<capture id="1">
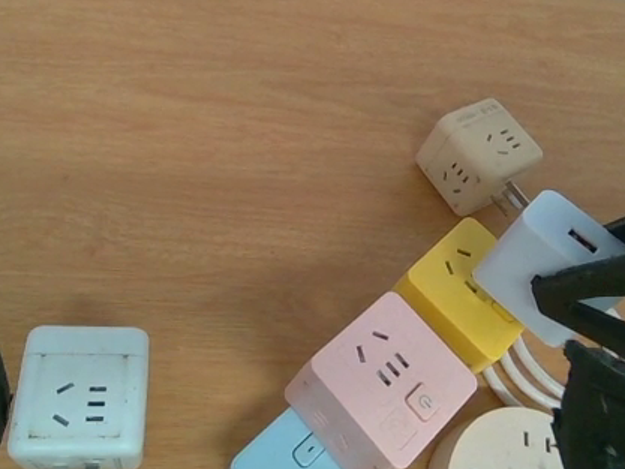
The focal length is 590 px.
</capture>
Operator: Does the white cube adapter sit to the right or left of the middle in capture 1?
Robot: Right.
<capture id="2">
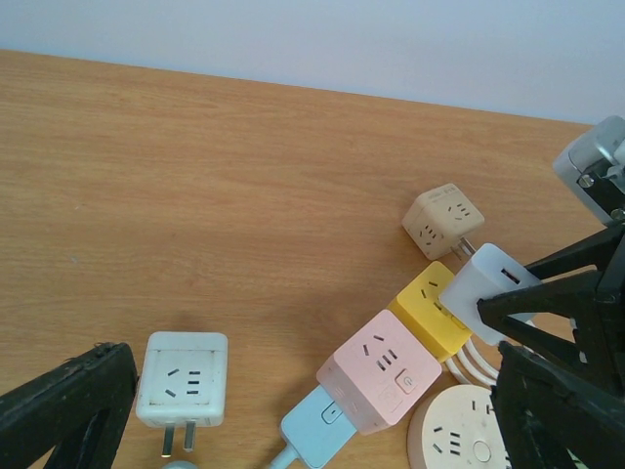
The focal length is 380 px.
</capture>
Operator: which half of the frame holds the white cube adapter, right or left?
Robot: Right.
